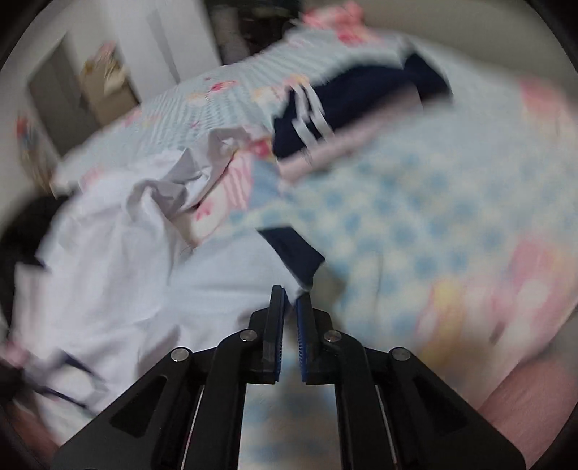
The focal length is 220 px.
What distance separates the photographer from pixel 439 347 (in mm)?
91

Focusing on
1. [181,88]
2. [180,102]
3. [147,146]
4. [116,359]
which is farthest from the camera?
[181,88]

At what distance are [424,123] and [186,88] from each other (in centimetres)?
115.4

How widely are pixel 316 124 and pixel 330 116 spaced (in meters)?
0.02

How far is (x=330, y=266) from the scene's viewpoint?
0.15 m

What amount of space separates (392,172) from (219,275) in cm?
16.3

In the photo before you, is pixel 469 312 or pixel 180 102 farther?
pixel 180 102

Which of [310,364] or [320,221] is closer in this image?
[310,364]

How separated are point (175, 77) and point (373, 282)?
2.02 m

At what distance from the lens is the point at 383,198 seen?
165 millimetres

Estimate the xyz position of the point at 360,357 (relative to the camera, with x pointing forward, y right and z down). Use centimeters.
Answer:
(6.6, 2.5, 4.2)

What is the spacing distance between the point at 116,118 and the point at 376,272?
92.49 inches

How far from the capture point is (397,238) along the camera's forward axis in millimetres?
142

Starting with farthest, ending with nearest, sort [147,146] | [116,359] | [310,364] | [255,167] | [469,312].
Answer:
1. [147,146]
2. [255,167]
3. [116,359]
4. [469,312]
5. [310,364]

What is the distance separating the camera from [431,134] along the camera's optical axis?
0.16 metres

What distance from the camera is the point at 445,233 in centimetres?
12.6

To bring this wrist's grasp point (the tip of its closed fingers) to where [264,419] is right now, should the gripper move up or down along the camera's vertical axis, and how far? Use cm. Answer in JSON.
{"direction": "down", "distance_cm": 7.3}

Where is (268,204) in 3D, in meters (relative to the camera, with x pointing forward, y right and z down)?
(0.201, -0.017, -0.028)

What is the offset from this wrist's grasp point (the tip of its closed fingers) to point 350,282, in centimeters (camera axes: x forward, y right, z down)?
(0.9, 4.0, -0.6)

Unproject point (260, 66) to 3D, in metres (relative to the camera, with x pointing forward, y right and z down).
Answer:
(0.669, -0.104, -0.647)

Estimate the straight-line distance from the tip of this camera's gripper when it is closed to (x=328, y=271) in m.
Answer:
0.03

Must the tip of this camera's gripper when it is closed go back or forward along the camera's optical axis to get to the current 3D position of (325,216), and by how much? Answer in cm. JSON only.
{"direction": "forward", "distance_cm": 4.8}

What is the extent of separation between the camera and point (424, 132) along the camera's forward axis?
0.542 ft

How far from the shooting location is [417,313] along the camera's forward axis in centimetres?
10.8

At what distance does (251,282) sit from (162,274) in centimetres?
8.7

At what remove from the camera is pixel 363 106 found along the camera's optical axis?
0.18m

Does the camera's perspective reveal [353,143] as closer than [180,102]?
Yes
